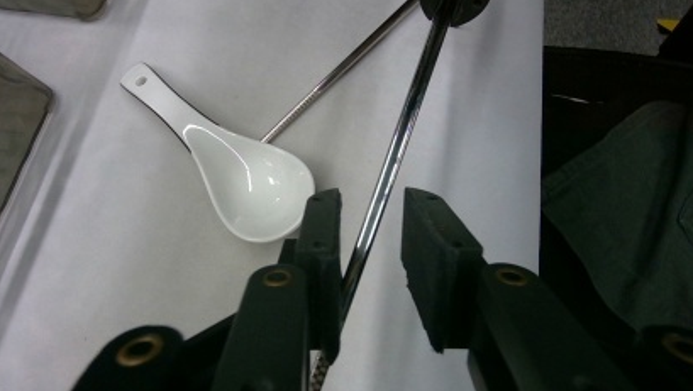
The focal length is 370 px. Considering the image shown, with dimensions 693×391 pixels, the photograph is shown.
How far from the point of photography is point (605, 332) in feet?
0.66

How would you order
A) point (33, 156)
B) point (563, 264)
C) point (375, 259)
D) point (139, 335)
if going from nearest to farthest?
point (139, 335), point (375, 259), point (33, 156), point (563, 264)

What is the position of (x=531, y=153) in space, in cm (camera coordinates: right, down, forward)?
(8.8, -2.0, 17.5)

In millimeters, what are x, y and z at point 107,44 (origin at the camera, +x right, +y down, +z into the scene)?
(-135, -85, 204)

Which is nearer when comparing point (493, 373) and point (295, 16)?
point (493, 373)

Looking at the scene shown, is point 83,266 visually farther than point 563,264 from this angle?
No

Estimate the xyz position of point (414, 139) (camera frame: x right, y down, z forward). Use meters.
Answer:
(0.033, -0.027, 0.179)

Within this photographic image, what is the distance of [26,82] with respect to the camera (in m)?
0.18

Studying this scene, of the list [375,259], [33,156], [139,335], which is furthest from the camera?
[33,156]

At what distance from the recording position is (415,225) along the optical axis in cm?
9.5

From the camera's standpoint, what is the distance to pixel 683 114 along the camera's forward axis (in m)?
0.24

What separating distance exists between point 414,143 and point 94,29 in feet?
0.64

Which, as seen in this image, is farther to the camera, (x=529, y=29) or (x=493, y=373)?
(x=529, y=29)

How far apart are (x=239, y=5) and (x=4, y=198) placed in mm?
156

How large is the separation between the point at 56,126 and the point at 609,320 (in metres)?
0.32

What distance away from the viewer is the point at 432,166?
0.17 m

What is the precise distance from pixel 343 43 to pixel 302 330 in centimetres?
17.4

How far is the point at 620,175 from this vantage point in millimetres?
221

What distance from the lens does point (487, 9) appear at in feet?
0.65

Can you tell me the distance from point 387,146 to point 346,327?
0.281 ft

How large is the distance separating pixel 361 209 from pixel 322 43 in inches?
3.74

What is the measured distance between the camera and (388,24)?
19.9cm

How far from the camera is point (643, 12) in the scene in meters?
0.97
